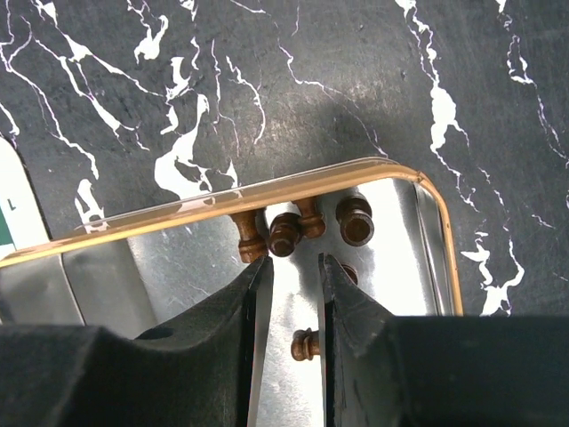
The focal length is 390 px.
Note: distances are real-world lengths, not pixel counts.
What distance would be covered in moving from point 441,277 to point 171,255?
0.442ft

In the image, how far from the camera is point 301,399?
0.209m

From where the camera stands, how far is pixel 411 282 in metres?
0.186

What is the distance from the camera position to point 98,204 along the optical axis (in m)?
0.201

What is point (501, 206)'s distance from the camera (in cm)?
17.6

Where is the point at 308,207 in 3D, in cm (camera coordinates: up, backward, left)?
(0.3, -17.1, -1.1)

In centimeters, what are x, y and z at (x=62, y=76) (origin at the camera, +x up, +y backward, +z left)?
(6.4, -18.9, 10.4)

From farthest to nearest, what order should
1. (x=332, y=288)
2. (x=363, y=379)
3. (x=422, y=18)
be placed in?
(x=422, y=18)
(x=332, y=288)
(x=363, y=379)

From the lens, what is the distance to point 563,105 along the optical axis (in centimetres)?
16.3

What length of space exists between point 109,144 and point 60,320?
0.090 meters

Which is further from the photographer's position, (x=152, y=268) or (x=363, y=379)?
(x=152, y=268)

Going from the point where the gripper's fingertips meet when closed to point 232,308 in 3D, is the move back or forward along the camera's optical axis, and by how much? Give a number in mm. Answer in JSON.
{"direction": "back", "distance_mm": 57}

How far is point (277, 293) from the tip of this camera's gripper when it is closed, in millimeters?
53

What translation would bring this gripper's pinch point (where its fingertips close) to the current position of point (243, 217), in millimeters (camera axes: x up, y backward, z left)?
(17, -22, 21)

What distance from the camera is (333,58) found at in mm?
172

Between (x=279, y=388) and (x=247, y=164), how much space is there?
0.122m

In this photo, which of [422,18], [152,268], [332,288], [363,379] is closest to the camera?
[363,379]

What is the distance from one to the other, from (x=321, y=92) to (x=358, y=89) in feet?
0.056

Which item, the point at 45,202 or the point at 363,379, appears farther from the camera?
the point at 45,202

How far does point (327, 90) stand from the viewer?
17.5cm

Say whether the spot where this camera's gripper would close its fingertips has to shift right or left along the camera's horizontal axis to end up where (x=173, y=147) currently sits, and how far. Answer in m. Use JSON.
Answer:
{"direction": "left", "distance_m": 0.056}

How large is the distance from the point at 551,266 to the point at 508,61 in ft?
0.328

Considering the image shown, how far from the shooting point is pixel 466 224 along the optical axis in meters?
0.180

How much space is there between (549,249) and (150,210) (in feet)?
0.646

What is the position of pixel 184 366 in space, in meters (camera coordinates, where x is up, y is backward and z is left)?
(-0.021, -0.054, 0.014)

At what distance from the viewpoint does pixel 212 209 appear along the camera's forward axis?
0.137 metres

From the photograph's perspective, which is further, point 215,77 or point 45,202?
point 45,202
